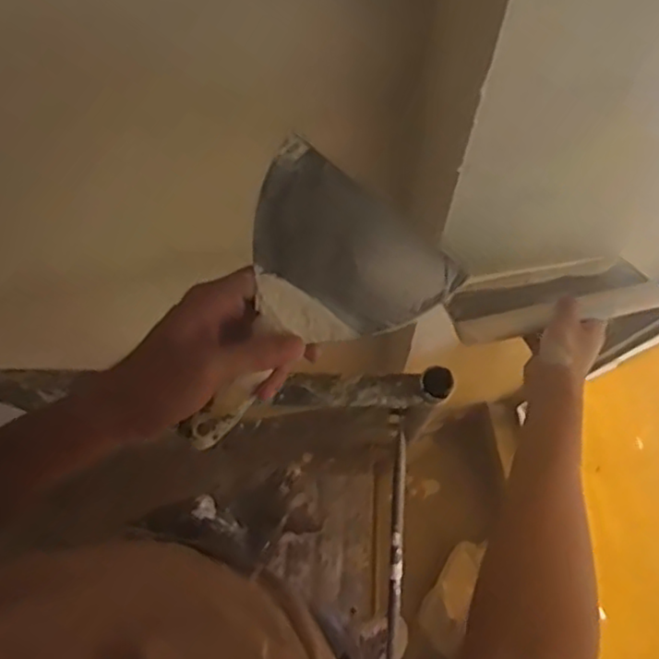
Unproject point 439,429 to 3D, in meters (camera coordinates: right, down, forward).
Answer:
(0.380, 0.341, 2.282)

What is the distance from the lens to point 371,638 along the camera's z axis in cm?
146.4

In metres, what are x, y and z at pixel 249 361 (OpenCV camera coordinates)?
(-0.050, 0.020, 0.425)

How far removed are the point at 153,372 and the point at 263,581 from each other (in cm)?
42.5

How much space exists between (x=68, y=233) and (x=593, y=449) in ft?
4.026

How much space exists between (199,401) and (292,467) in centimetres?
117.6

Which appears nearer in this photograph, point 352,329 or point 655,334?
point 352,329

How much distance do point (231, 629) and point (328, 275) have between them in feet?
0.805

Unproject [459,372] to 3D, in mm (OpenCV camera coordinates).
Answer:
(431, 141, 2188)

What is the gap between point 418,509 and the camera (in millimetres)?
2292

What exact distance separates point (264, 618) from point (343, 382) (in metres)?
0.350

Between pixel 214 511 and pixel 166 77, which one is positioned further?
pixel 214 511

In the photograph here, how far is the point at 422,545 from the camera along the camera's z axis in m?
2.252

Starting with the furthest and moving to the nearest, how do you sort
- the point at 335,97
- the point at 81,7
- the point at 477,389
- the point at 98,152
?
the point at 477,389 > the point at 98,152 > the point at 335,97 > the point at 81,7

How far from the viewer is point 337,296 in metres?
0.440

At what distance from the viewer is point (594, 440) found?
1522mm

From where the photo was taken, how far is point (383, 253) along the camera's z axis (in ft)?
1.413

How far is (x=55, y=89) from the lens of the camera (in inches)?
28.01

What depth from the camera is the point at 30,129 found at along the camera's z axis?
0.736m

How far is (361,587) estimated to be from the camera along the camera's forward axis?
1.530 meters

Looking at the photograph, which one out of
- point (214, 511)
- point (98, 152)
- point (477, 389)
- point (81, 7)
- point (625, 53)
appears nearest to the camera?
point (625, 53)

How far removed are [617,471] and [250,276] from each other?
1.294 meters

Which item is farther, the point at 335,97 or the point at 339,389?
the point at 339,389
